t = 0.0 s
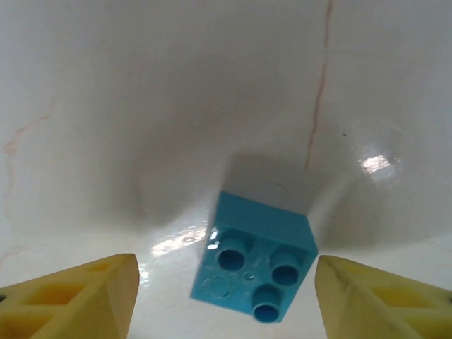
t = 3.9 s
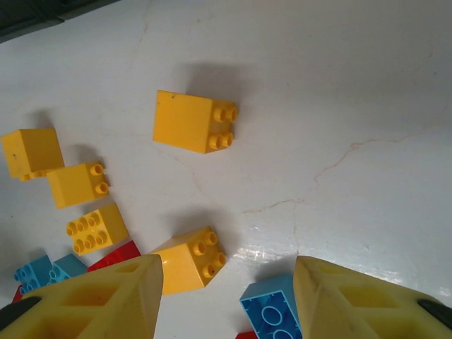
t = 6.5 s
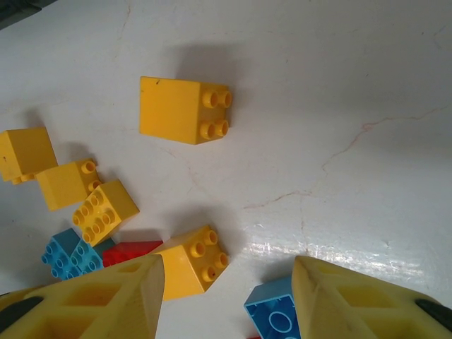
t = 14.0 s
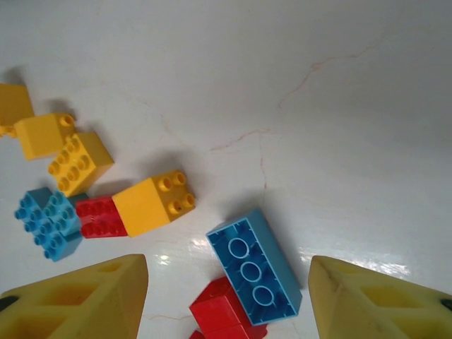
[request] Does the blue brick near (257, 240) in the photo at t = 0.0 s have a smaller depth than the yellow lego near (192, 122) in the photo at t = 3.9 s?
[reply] Yes.
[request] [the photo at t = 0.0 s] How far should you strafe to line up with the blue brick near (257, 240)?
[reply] Right: 8 mm.
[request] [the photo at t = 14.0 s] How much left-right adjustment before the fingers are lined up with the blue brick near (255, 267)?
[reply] Right: 17 mm.
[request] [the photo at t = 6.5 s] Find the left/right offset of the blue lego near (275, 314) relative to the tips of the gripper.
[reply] Right: 27 mm.
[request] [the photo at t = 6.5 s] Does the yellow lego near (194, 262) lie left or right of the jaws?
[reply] Left.
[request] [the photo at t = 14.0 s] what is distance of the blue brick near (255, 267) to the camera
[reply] About 171 mm.
